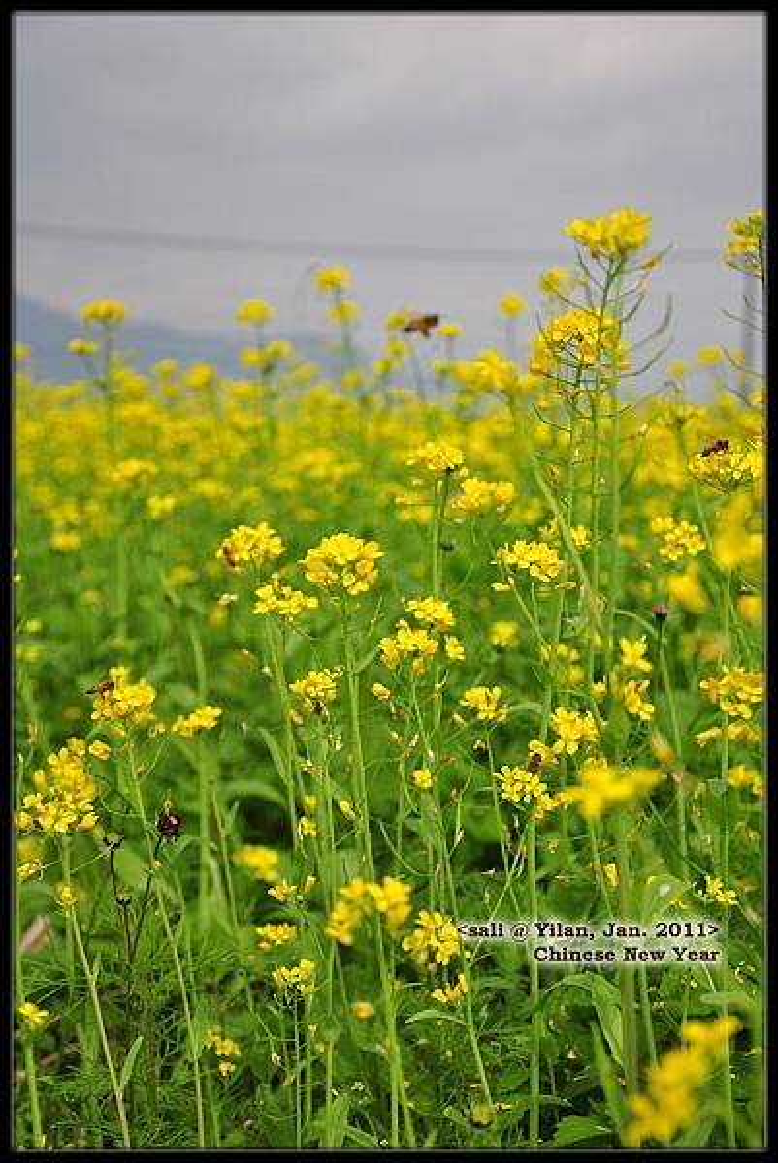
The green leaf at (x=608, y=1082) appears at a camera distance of 1.051m.
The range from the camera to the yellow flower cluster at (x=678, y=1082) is 0.890m.
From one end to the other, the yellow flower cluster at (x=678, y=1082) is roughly 0.087m.
